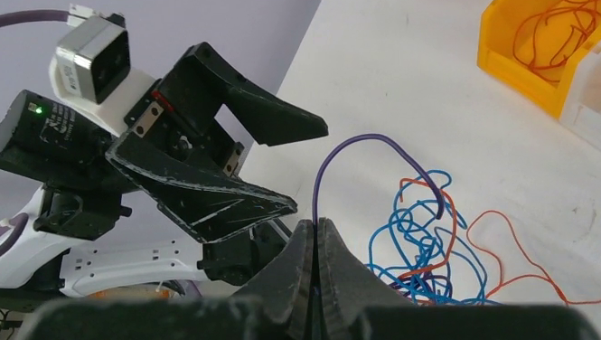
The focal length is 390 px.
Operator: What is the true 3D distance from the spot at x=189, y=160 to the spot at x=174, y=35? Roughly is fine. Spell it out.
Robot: five hundred twenty-two millimetres
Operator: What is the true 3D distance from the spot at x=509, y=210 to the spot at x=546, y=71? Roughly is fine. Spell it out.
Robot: one hundred fifty-seven millimetres
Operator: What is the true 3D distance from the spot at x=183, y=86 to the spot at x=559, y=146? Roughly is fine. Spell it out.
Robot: three hundred sixty-six millimetres
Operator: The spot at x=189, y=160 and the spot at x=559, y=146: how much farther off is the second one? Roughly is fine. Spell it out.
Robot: eighty-two millimetres
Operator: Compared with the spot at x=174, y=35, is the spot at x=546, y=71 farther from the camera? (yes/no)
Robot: no
